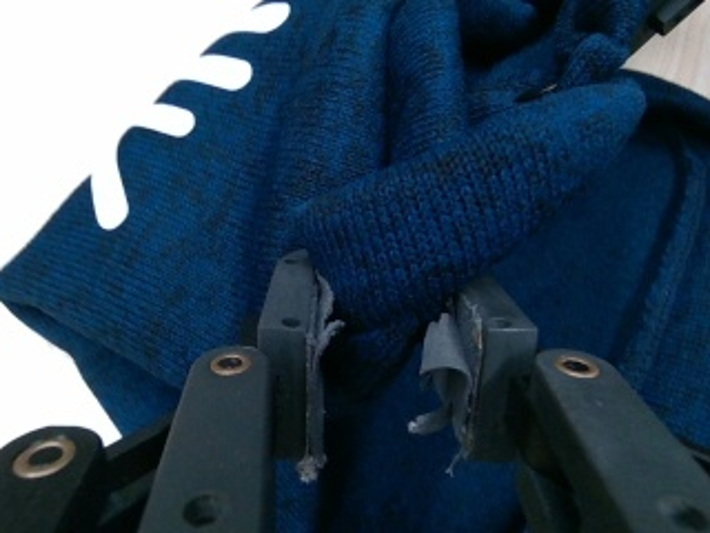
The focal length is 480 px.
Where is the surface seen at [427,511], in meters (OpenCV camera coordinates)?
(0.019, 0.064, 0.127)

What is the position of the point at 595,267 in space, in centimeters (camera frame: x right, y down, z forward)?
(8.2, 0.0, 16.7)

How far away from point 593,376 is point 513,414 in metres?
0.01

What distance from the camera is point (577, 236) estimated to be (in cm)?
17.3

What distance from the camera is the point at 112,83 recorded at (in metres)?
0.20

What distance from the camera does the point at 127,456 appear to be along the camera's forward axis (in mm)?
63

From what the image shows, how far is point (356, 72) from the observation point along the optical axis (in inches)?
5.91

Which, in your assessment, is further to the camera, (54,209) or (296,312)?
(54,209)

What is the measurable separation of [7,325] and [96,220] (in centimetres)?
4.2

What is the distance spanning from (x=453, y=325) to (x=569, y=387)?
0.097ft

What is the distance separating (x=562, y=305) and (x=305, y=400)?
114 mm

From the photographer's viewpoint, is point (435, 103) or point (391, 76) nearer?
point (435, 103)

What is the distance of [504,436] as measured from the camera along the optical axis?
0.263 ft

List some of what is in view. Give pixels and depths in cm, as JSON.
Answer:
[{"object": "blue knit beanie", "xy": [484, 200], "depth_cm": 8.7}]

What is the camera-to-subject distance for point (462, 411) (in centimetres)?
8.4

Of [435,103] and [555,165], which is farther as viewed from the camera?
[435,103]

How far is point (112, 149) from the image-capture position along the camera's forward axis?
17.6 centimetres

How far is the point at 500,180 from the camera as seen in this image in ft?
0.28
